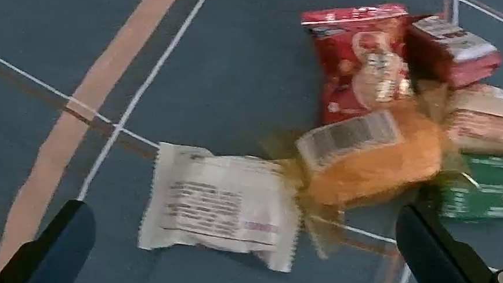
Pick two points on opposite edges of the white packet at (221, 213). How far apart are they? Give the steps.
Physical span: about 5.0 cm
Edge pixels: (216, 248), (231, 156)
Apparent span = sqrt((231 - 216)^2 + (248 - 156)^2) = 93 px
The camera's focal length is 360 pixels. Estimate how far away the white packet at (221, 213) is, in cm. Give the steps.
Depth = focal length * physical span / apparent span = 360 * 5.0 / 93 = 19.4 cm
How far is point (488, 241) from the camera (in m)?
0.182
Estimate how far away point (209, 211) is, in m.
0.181
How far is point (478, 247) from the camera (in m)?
0.181
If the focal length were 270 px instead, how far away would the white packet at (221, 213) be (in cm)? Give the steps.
Depth = focal length * physical span / apparent span = 270 * 5.0 / 93 = 14.5 cm
